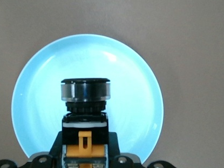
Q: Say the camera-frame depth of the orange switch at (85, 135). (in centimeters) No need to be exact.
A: Around 13 cm.
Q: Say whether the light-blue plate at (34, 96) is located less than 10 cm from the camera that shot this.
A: No.
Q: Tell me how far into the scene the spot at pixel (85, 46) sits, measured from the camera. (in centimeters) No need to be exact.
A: Around 26 cm.
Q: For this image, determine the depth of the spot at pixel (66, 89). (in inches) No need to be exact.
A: Around 6 in.
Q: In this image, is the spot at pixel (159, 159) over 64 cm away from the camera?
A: No.
